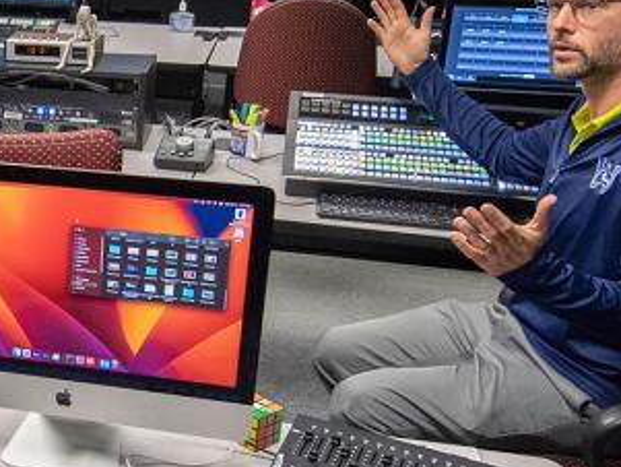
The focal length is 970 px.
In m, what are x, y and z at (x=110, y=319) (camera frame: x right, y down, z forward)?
(-0.26, 0.11, 1.27)

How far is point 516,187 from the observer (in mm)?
2401

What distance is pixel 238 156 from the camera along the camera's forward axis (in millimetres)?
2610

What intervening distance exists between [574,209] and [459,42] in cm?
101

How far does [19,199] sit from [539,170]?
148 centimetres

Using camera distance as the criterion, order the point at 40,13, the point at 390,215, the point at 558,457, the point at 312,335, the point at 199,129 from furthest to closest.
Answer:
1. the point at 40,13
2. the point at 312,335
3. the point at 199,129
4. the point at 390,215
5. the point at 558,457

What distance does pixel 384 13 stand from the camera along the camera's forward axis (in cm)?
255

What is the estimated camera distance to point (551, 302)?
1.73 metres

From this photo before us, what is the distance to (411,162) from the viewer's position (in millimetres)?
2432

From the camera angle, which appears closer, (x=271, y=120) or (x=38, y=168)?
(x=38, y=168)

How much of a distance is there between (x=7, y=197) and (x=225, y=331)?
0.33 m

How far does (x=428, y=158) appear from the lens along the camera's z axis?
8.06 ft

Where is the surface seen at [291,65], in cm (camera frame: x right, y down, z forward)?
(-7, -61, 354)

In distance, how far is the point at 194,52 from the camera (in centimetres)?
391

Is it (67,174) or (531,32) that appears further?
(531,32)

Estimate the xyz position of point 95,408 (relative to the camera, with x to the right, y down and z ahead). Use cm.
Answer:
(-29, 24, 130)

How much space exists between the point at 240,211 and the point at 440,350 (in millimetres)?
1097

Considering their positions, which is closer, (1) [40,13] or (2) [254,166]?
(2) [254,166]

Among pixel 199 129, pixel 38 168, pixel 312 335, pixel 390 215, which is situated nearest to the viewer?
pixel 38 168

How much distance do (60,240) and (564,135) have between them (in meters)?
1.40

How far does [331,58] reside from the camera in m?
3.52

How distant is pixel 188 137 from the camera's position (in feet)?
8.34

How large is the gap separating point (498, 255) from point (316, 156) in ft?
2.80
